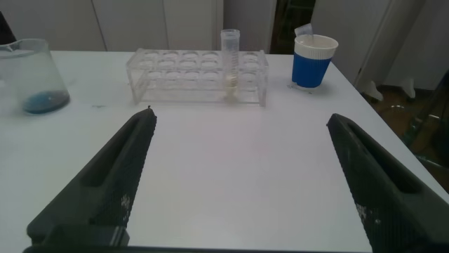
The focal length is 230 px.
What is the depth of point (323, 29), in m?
1.444
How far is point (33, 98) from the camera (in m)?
0.370
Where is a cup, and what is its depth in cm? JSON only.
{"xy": [316, 46], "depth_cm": 43.4}
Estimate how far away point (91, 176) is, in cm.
8.0
